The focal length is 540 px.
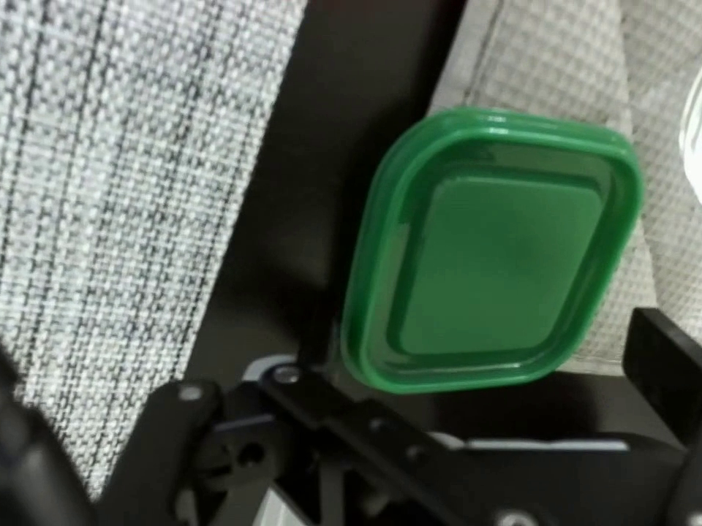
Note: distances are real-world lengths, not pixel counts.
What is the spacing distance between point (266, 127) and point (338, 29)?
0.027 metres

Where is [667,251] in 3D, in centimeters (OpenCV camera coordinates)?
(11.2, -0.4, 18.4)

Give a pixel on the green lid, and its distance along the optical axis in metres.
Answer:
(499,263), 0.151 metres

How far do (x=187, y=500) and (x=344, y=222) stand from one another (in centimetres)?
7.9

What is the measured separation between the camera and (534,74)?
13.6 cm

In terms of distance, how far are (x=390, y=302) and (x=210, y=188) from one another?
56mm

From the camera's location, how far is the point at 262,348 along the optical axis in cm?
15.0

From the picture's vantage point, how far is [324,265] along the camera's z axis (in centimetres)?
14.6

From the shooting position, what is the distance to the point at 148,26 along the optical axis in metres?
0.107

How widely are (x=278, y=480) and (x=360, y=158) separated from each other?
0.255ft

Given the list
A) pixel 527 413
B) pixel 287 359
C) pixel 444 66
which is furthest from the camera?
pixel 527 413

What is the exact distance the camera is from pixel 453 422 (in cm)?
19.1

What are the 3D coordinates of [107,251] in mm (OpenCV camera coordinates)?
(-55, -3, 124)

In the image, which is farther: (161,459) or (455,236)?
(455,236)

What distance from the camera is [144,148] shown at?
11.7 cm

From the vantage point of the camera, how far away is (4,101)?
0.344ft

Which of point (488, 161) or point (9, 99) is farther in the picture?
point (488, 161)

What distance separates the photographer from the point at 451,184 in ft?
0.435
